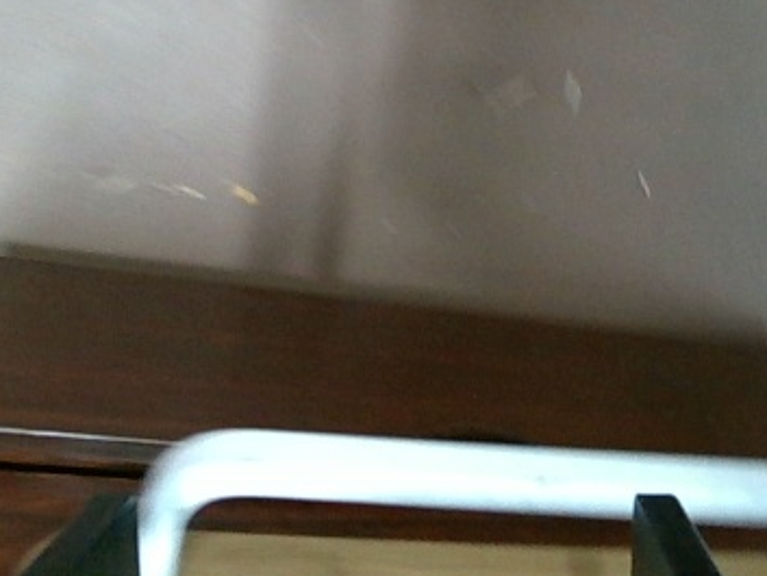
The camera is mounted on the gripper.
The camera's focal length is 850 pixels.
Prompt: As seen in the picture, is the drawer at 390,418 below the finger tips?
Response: nope

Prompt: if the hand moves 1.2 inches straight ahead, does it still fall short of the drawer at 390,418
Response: yep

